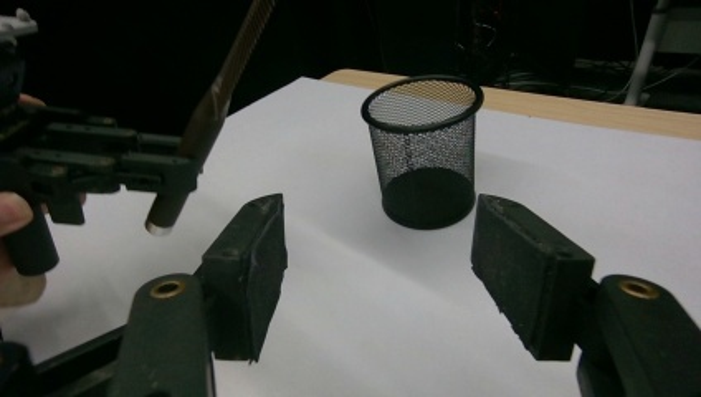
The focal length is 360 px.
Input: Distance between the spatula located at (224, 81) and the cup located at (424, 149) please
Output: Roughly 136 millimetres.
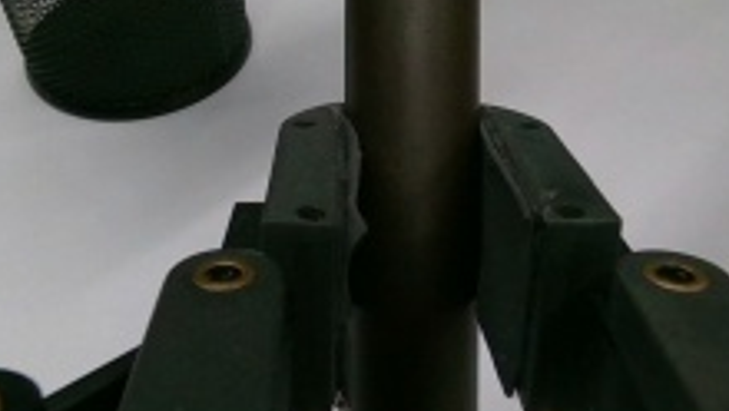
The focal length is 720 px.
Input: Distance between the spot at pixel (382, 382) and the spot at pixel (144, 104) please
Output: Roughly 174 millimetres.
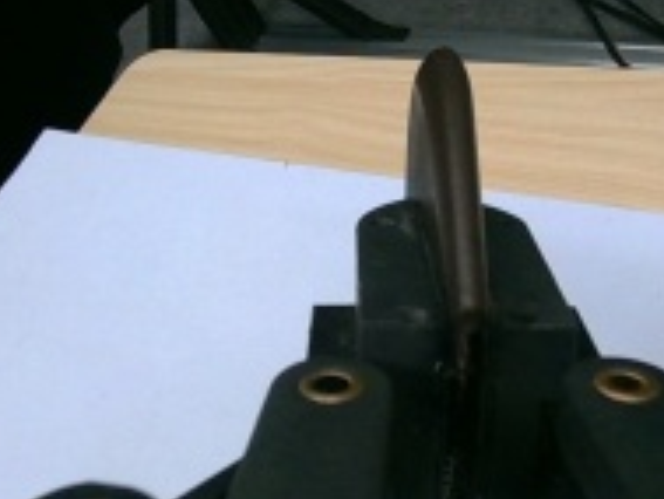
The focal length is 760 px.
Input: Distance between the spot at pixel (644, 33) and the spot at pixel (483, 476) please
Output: Roughly 1289 millimetres.
